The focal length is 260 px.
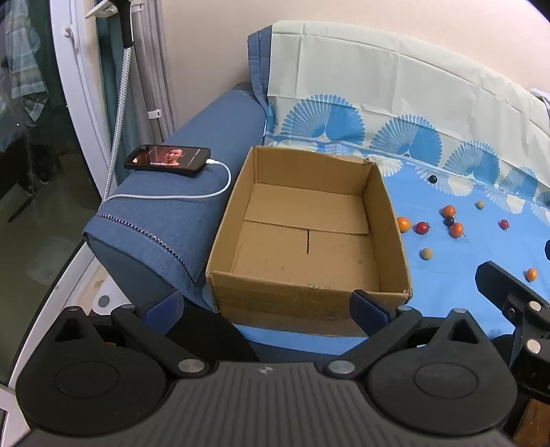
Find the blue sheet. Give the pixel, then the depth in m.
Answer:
(447,292), 0.428 m

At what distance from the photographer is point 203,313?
379mm

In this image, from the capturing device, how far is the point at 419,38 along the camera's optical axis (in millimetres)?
591

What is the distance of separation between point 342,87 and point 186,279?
70.1 centimetres

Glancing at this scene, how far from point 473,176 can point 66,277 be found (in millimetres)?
1693

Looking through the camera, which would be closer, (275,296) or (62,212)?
(275,296)

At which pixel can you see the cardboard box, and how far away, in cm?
(306, 220), 53.5 cm

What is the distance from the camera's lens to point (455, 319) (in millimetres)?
76

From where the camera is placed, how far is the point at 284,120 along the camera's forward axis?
0.771 m

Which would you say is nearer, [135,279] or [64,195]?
[135,279]

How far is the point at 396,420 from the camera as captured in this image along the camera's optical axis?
3.8 centimetres

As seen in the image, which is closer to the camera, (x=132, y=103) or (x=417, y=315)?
(x=417, y=315)

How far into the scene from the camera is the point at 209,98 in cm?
99.2

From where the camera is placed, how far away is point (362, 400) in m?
0.046

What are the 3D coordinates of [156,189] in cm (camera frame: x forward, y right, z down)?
(38.5, -18.2, -6.6)

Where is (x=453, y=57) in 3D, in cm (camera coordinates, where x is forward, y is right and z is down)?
(52.2, 60.3, -56.2)

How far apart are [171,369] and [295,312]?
31.6 cm

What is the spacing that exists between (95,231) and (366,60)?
817 millimetres

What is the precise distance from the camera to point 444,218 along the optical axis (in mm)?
584
